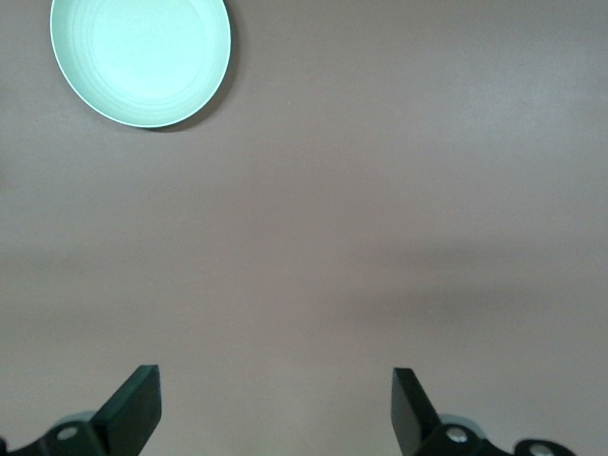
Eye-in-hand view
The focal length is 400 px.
Q: How much distance separates the camera from the green plate at (x=141, y=54)?
A: That's 0.53m.
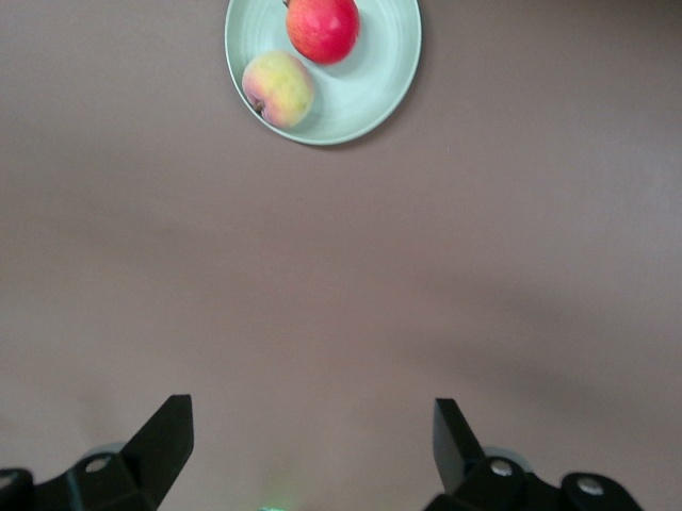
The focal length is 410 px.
Q: How much distance separates the camera from the plate at (x=384, y=76)?
A: That's 0.48m.
